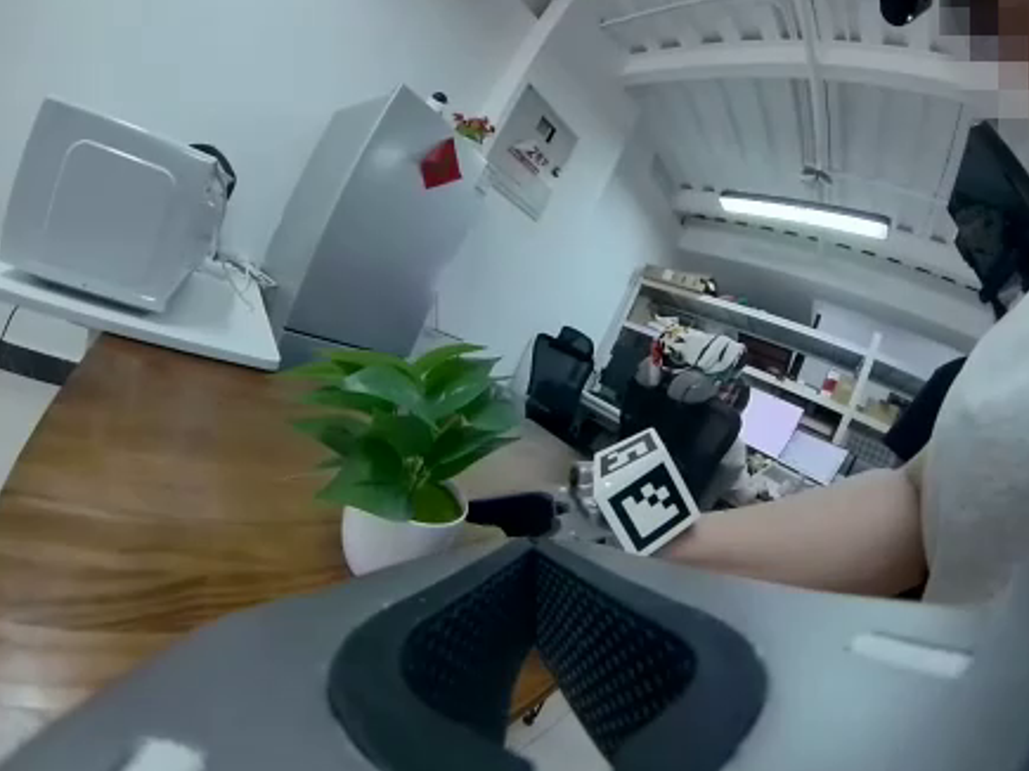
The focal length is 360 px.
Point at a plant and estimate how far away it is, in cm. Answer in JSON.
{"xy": [400, 436], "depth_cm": 23.0}
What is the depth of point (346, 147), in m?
0.99
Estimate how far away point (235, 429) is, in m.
0.34
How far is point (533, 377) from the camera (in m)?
2.20
